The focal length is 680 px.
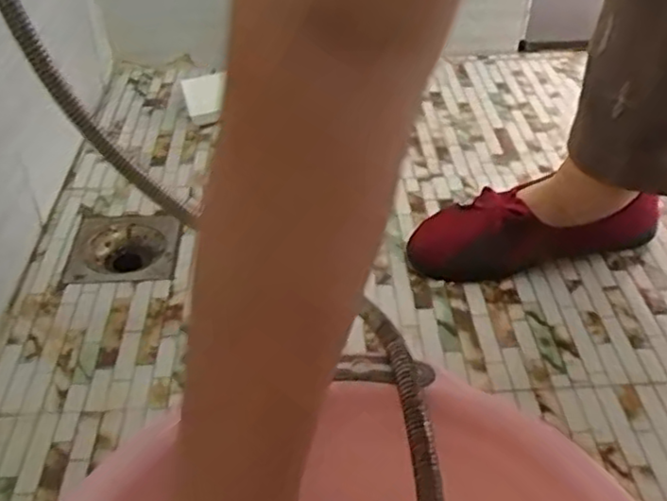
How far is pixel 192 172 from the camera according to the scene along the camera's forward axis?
0.784 meters

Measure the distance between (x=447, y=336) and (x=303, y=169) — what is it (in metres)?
0.367

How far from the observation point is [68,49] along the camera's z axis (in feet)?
2.786

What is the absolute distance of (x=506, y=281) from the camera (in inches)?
24.42

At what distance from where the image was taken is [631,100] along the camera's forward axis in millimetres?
523

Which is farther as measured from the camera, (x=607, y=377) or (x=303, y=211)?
(x=607, y=377)

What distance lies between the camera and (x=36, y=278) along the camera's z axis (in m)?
0.645

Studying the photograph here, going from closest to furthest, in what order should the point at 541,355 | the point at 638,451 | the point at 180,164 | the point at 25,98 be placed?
the point at 638,451, the point at 541,355, the point at 25,98, the point at 180,164

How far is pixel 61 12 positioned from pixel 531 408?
688 millimetres

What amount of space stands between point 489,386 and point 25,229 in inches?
18.75

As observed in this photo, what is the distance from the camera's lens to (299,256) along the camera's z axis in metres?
0.249

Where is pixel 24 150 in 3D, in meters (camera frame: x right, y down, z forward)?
(-0.304, -0.098, 0.670)

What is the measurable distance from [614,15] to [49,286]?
0.533m

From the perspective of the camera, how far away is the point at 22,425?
514 mm

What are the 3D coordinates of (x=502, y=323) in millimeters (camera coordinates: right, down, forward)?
(146, 64, 592)

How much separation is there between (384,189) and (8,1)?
28.3cm

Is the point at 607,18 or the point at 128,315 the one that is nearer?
the point at 607,18

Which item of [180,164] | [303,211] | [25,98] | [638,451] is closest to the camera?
[303,211]

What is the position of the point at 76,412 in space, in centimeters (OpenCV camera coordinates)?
(-19.8, 12.5, 52.5)

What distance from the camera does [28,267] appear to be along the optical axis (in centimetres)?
65.8

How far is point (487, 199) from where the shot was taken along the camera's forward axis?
0.629 meters

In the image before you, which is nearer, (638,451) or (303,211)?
(303,211)

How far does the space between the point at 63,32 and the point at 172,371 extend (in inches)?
19.44
